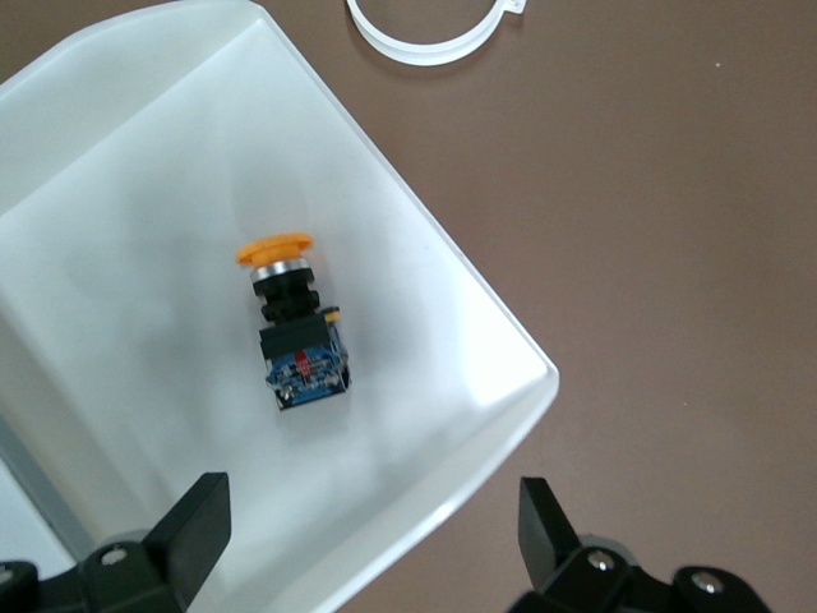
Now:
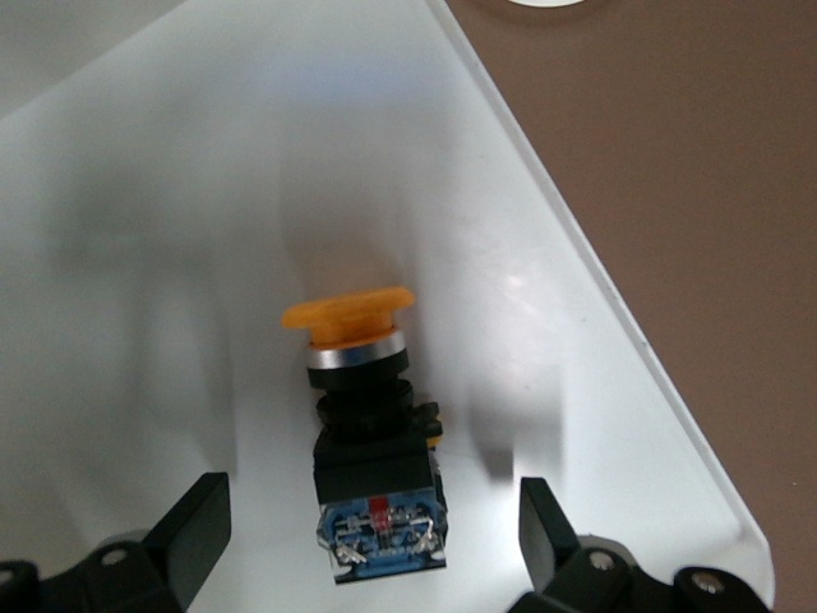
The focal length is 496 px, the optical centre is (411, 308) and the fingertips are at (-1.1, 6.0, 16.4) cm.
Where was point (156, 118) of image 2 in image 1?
[157, 159]
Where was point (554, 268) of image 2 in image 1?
[404, 220]
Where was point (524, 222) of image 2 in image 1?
[382, 195]
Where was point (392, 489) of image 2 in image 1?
[307, 346]
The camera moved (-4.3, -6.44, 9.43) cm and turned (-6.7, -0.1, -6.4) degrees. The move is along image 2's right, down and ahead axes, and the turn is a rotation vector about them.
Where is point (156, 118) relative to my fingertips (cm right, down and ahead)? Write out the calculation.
Match in image 1: (157, 159)
Lens distortion: small
With the camera's turn undone = (157, 159) rotated by (6.7, 0.1, 6.4) degrees = (168, 64)
Shift in y = 64 - 118 = -54 px
Pixels from centre = 64 - 308 = -244 px
Depth = (focal length · move down - pixels from centre · move ahead) / shift = (496 · (-6.44) - (-244) · 9.43) / (-54) = (-3194.24 - (-2300.92)) / (-54) = -893.32 / (-54) = 16.5 cm
Right of the camera = (x - centre x) · depth / focal length = (156 - 411) · 16.5 / 496 = -8.5 cm
Down from the camera = (y - centre y) · depth / focal length = (118 - 308) · 16.5 / 496 = -6.3 cm
From the fingertips = (right, down, depth) - fingertips = (-8.5, -6.3, 16.5) - (-1.1, 6.0, 16.4) = (-7.4, -12.3, 0.1) cm
If I closed now, would that point be between the fingertips? no
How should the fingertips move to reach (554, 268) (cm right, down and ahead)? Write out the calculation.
Match in image 1: (404, 220)
Lens distortion: small
With the camera's turn undone = (404, 220) rotated by (6.7, 0.1, 6.4) degrees = (418, 159)
Shift in x = 418 - 554 = -136 px
Pixels from centre = 418 - 411 = 7 px
Depth = (focal length · move right - pixels from centre · move ahead) / shift = (496 · (-4.3) - 7 · 9.43) / (-136) = (-2132.8 - 66.01) / (-136) = -2198.81 / (-136) = 16.2 cm
Right of the camera = (x - centre x) · depth / focal length = (554 - 411) · 16.2 / 496 = 4.7 cm
Down from the camera = (y - centre y) · depth / focal length = (268 - 308) · 16.2 / 496 = -1.3 cm
From the fingertips = (right, down, depth) - fingertips = (4.7, -1.3, 16.2) - (-1.1, 6.0, 16.4) = (5.8, -7.3, -0.2) cm
If I closed now, would that point be between the fingertips? no
